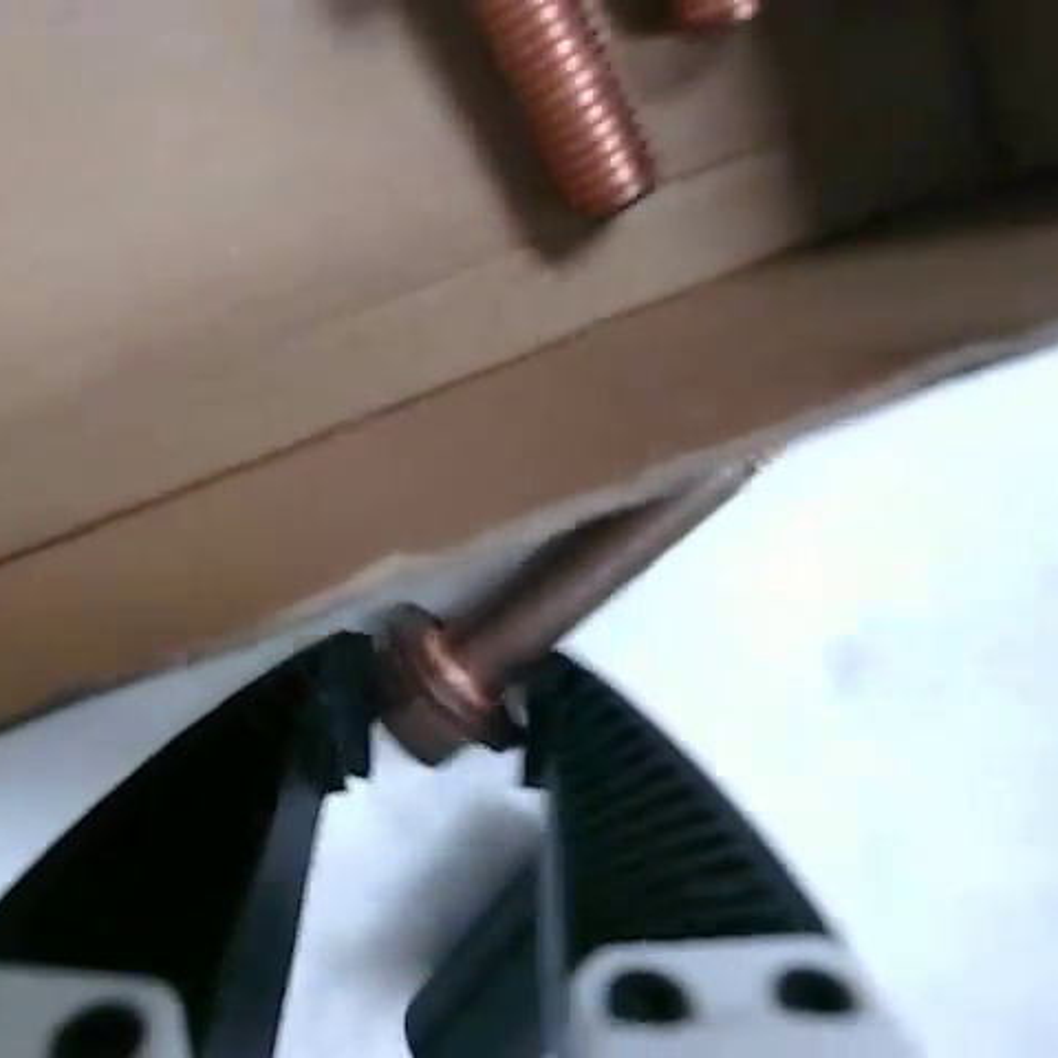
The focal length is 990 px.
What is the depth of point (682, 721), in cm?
14.1
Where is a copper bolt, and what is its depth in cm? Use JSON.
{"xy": [549, 54], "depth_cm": 10.7}
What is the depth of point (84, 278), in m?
0.119
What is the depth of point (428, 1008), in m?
0.149
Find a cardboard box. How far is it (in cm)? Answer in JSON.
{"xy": [153, 318], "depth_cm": 12.2}
